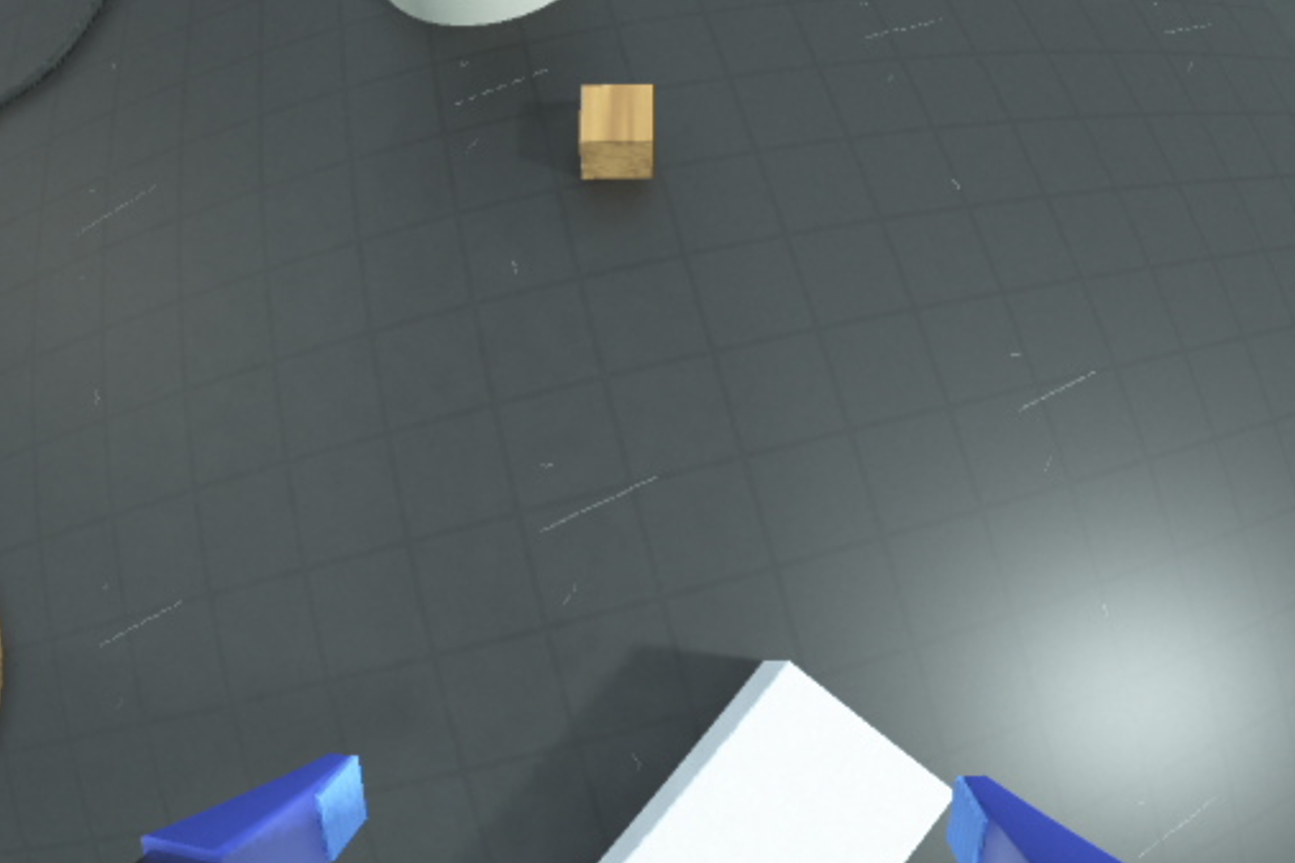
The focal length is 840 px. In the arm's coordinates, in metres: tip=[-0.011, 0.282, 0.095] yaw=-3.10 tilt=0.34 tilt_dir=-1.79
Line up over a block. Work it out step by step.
Block: pixel (771, 815)
Where the gripper would land: (643, 742)
Error right in the image ≈ 0.031 m
Error up in the image ≈ -0.013 m
Image right, in the arm's axes = (cos(yaw), sin(yaw)) = (cos(-3.10), sin(-3.10)) = (-0.999, -0.042)
Image up, in the arm's axes = (-sin(yaw), cos(yaw)) = (0.042, -0.999)
Move = error right × image right + error up × image up = 0.031 × (-0.999, -0.042) + (-0.013) × (0.042, -0.999) = (-0.032, 0.012) m
New position = tip + move = (-0.011, 0.282) + (-0.032, 0.012) = (-0.043, 0.294) m
Length of the move = √((-0.032)² + 0.012²) = 0.034 m
Lined up before the move (within 0.02 m)? 0.034 ≥ 0.02, so no
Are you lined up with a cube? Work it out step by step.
Cube: pixel (615, 131)
Where the gripper would land: (643, 742)
Error right in the image ≈ -0.016 m
Error up in the image ≈ 0.182 m
Image right, in the arm's axes = (cos(yaw), sin(yaw)) = (cos(-3.10), sin(-3.10)) = (-0.999, -0.042)
Image up, in the arm's axes = (-sin(yaw), cos(yaw)) = (0.042, -0.999)
Move = error right × image right + error up × image up = -0.016 × (-0.999, -0.042) + 0.182 × (0.042, -0.999) = (0.024, -0.181) m
New position = tip + move = (-0.011, 0.282) + (0.024, -0.181) = (0.013, 0.101) m
Length of the move = √(0.024² + (-0.181)²) = 0.183 m
Lined up (within 0.02 m)? 0.183 ≥ 0.02, so no
